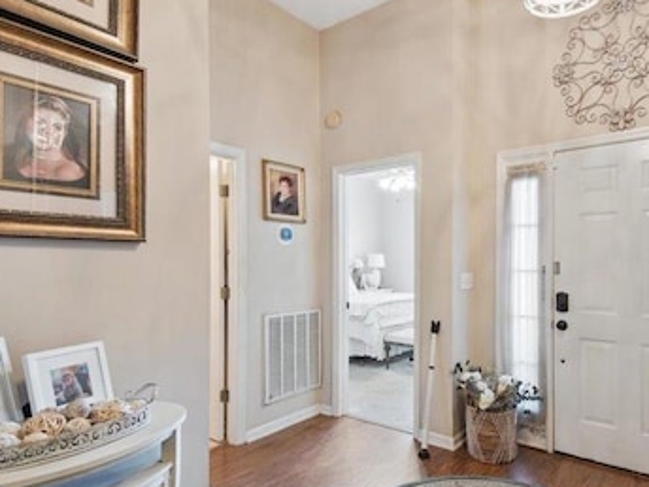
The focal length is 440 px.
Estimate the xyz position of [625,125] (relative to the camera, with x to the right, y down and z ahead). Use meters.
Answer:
(1.89, -0.74, 2.44)

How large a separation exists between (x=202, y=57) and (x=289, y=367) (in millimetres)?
2331

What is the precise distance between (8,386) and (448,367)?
7.78 feet

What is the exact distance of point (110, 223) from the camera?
6.19 feet

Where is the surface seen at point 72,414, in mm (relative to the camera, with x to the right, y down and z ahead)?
(-697, 509, 1445)

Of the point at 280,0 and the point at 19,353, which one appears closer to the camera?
the point at 19,353

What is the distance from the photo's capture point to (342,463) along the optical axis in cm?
285

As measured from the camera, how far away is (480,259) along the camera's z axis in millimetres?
3142

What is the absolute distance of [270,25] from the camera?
373 centimetres

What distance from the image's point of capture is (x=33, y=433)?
1.32 meters

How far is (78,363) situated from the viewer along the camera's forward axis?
167 centimetres

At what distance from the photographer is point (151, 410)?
1.65 meters

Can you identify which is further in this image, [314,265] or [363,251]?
[363,251]

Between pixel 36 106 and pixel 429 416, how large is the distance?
2.70 m

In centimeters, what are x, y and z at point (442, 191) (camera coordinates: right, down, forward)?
(89, -37, 309)

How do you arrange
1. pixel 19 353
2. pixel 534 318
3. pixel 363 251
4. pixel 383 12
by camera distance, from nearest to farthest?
pixel 19 353 → pixel 534 318 → pixel 383 12 → pixel 363 251

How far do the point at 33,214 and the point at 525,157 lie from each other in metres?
2.70

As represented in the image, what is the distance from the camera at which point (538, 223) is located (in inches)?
112

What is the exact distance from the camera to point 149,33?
208 centimetres

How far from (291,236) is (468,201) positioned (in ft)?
4.80

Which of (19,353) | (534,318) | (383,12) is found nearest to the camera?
(19,353)

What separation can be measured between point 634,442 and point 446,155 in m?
2.28

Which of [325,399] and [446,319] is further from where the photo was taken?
[325,399]
